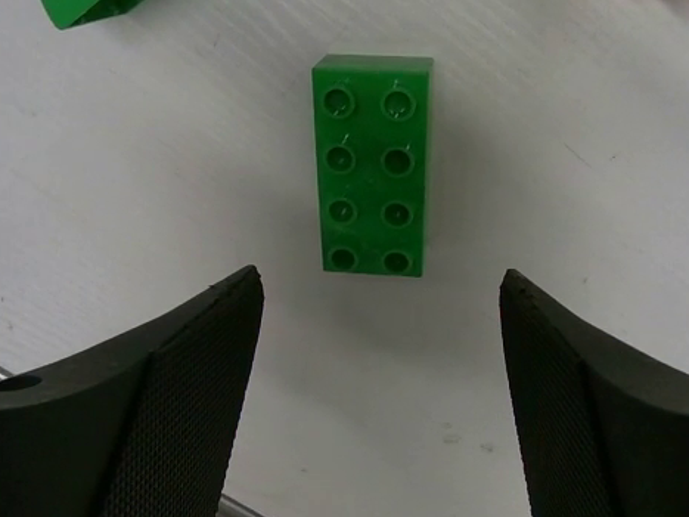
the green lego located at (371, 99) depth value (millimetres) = 154
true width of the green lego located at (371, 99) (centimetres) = 3.0
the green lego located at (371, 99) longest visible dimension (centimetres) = 6.3
